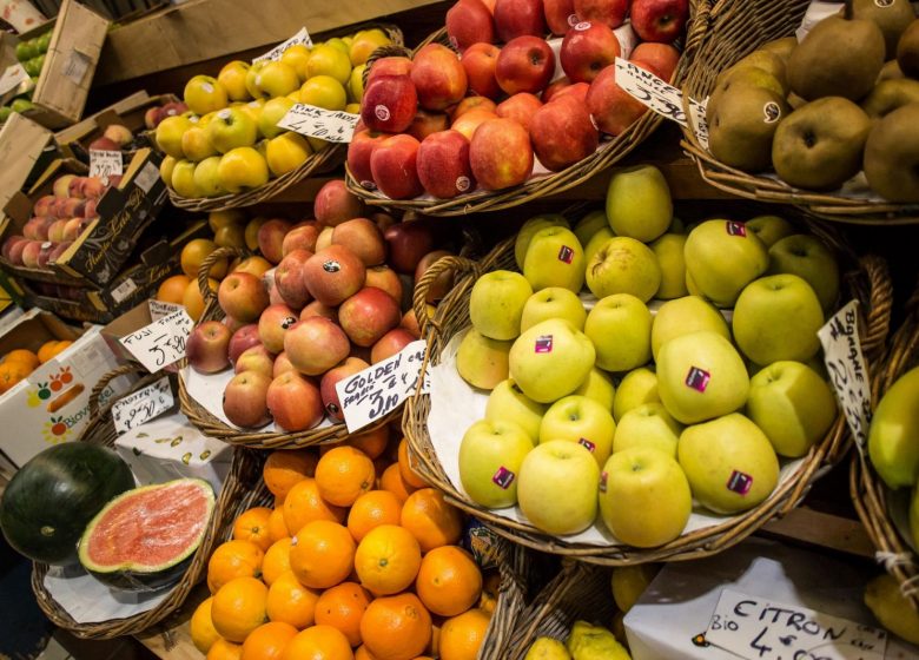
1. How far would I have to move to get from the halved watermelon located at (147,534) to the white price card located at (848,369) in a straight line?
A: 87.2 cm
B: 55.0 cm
A
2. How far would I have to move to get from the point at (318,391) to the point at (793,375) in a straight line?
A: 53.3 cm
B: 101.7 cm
A
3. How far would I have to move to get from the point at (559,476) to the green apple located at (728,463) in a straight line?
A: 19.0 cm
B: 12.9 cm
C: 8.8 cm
B
